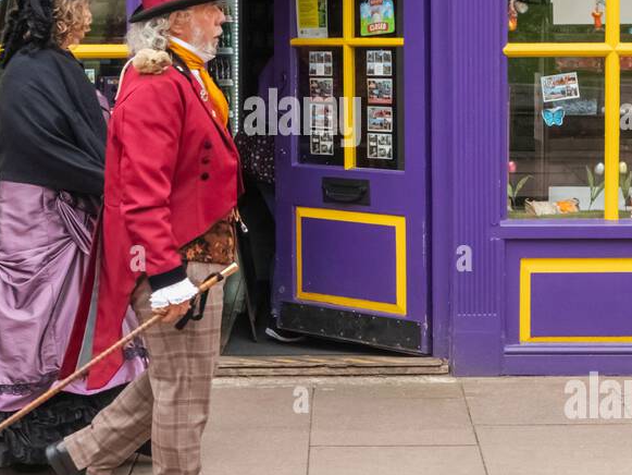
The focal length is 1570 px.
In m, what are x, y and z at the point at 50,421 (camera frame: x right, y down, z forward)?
(-1.07, 0.74, 6.36)

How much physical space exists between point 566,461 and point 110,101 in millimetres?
2811

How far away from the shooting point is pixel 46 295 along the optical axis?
20.8 ft

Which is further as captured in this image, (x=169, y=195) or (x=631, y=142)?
(x=631, y=142)

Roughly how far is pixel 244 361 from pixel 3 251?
87.6 inches

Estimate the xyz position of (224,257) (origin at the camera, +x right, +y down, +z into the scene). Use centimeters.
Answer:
(-31, 7, 539)

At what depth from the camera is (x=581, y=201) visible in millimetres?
8262

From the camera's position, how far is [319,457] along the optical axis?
6.79 m

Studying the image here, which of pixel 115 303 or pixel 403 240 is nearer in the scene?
pixel 115 303

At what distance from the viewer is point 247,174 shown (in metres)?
9.47

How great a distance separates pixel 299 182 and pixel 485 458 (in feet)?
8.21

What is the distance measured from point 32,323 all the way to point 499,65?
2.98 meters

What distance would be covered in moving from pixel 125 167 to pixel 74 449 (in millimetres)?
1099

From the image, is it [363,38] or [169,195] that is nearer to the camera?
[169,195]

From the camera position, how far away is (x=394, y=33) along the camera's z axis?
832 centimetres

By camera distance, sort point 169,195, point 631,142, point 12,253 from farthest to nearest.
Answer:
point 631,142 → point 12,253 → point 169,195

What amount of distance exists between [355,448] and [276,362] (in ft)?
4.81

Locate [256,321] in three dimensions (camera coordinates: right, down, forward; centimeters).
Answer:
(-35, 49, 922)

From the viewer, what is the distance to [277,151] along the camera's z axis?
29.1 feet

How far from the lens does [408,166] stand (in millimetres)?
8269

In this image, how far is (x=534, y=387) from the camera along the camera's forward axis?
7.97 metres

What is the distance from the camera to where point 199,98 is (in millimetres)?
5302

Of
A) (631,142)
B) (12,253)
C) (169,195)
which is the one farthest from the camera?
(631,142)
